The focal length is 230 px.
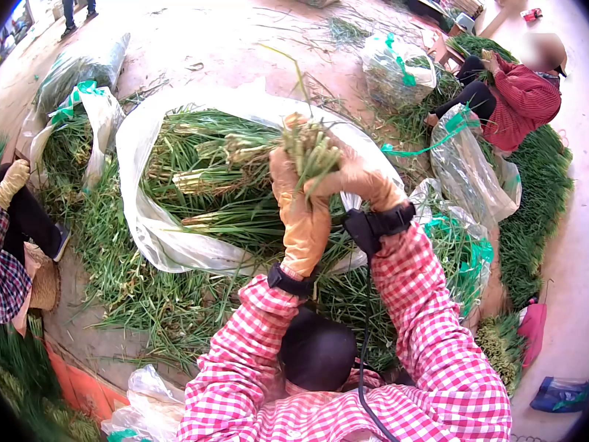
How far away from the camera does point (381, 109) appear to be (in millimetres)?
1038

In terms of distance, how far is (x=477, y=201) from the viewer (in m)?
0.841

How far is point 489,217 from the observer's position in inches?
34.42

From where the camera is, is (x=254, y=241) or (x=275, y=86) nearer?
(x=254, y=241)

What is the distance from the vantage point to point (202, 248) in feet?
1.418

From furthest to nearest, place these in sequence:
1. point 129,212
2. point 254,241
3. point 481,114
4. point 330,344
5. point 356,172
1. point 481,114
2. point 254,241
3. point 129,212
4. point 330,344
5. point 356,172

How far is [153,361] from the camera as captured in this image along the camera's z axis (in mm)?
571

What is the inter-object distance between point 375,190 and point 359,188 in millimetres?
25

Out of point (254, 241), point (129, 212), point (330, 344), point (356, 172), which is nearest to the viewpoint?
point (356, 172)

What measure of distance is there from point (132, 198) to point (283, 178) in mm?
262

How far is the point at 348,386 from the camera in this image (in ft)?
1.166

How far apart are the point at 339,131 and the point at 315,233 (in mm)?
321

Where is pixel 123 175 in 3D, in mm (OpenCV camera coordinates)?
(-285, -73, 295)

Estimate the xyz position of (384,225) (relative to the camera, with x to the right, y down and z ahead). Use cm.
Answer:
(12.3, 0.7, 29.6)

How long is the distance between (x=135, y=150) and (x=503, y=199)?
1363mm

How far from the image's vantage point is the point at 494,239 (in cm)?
111.6

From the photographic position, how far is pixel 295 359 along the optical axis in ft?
1.014

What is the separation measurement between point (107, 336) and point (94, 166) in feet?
2.020

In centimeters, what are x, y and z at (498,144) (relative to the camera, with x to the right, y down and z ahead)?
(131.5, -47.6, 95.7)

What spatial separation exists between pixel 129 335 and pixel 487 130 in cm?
195.7

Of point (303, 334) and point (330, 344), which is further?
point (303, 334)

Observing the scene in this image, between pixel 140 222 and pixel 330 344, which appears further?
pixel 140 222

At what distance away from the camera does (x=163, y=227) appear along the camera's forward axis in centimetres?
38.3
